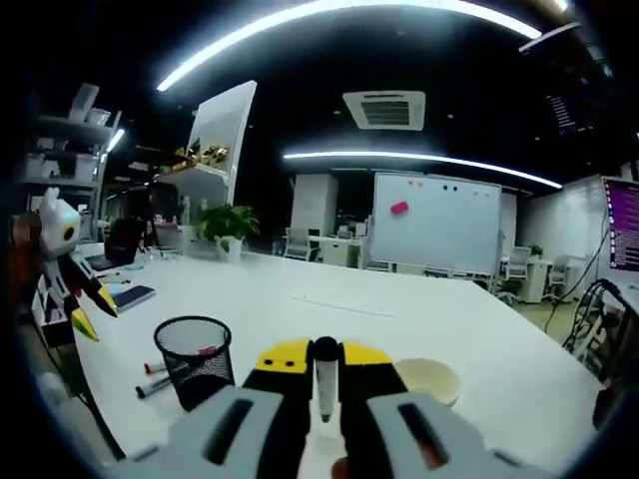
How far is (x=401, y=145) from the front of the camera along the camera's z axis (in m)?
3.501

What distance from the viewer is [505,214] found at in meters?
4.436

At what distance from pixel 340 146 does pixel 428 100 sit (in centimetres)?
217.6

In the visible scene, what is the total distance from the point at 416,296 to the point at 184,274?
88.1 centimetres

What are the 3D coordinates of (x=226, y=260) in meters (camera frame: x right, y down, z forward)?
(-0.540, 0.110, 1.010)

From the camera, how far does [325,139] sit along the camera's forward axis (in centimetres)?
367.0

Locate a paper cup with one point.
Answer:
(428,380)

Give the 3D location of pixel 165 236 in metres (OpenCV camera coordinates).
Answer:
(-1.032, -0.026, 1.032)

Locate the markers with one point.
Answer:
[153,386]

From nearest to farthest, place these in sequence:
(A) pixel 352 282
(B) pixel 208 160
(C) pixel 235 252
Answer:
(A) pixel 352 282
(C) pixel 235 252
(B) pixel 208 160

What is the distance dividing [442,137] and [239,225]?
3409mm

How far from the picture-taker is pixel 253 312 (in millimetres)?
465

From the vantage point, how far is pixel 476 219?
110.8 centimetres

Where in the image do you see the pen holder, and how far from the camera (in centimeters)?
(195, 359), 13.6 centimeters

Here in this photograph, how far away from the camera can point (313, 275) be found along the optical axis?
923 mm

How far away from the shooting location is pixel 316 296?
25.12 inches

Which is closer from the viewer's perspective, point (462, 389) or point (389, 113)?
point (462, 389)

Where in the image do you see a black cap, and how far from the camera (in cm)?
[324,348], 10.1 cm

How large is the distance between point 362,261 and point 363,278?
236.3 cm

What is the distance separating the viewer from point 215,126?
1.362m

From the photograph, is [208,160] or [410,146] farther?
[410,146]
